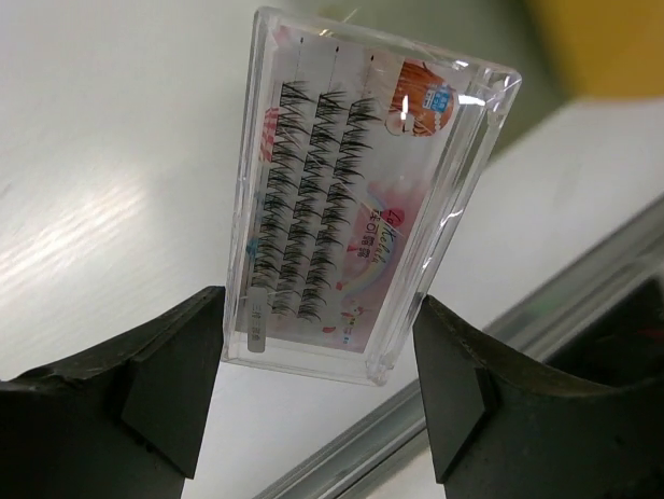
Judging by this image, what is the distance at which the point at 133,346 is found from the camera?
91 mm

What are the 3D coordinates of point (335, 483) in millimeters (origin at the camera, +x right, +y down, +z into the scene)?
(3, 203, 364)

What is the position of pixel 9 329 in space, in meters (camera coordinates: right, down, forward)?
(-0.197, 0.049, 0.257)

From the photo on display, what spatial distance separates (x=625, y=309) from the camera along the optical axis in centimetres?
42.6

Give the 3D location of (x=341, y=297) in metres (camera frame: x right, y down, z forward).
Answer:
(0.003, 0.016, 0.137)

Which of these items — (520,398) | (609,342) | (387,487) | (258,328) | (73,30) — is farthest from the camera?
(609,342)

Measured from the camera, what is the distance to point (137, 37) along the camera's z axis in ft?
0.824

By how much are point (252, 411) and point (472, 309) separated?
20.5cm

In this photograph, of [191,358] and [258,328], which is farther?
[258,328]

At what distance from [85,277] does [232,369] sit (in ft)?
0.383

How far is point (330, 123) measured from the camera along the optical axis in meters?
0.110

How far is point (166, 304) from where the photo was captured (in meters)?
0.285

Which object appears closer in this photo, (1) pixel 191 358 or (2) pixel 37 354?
(1) pixel 191 358

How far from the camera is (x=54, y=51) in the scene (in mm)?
239

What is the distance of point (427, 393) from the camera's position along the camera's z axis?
0.124 metres

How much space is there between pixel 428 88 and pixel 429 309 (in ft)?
0.202

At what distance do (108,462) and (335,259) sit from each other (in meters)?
0.077

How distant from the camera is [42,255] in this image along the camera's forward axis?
0.838ft

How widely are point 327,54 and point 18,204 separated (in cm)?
23.4

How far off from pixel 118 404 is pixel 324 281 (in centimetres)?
7.0

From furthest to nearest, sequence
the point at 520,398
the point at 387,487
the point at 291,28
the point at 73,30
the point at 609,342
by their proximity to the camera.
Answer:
the point at 609,342 > the point at 387,487 > the point at 73,30 > the point at 291,28 > the point at 520,398

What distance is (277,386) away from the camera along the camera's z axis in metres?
0.323

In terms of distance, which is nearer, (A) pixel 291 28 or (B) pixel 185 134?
(A) pixel 291 28
